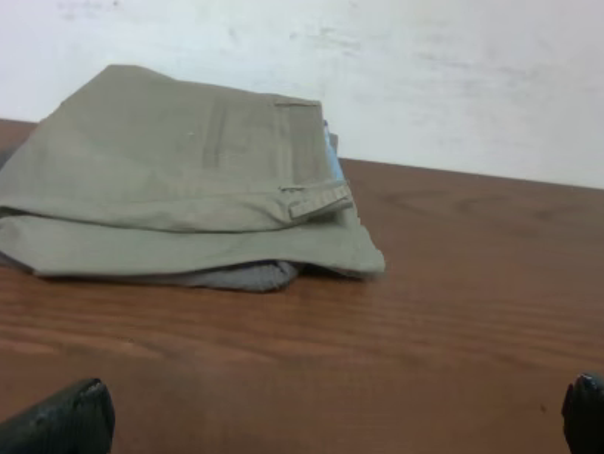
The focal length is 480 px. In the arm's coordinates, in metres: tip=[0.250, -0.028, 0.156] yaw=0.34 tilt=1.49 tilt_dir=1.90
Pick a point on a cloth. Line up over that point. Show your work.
Cloth: pixel (269, 275)
Where the gripper would land: below the picture
Error right in the picture ≈ -0.026 m
Error up in the picture ≈ 0.228 m
Picture right, in the arm's axes = (cos(yaw), sin(yaw)) = (cos(0.34), sin(0.34)) = (0.943, 0.333)
Picture up, in the arm's axes = (-sin(yaw), cos(yaw)) = (-0.333, 0.943)
Move = error right * picture right + error up * picture up = -0.026 * (0.943, 0.333) + 0.228 * (-0.333, 0.943) = (-0.100, 0.206) m
Goal = tip + move = (0.250, -0.028) + (-0.100, 0.206) = (0.150, 0.178) m
Length of the move = sqrt((-0.100)^2 + 0.206^2) = 0.229 m
Already lined up (within 0.02 m)? 0.229 >= 0.02, so no
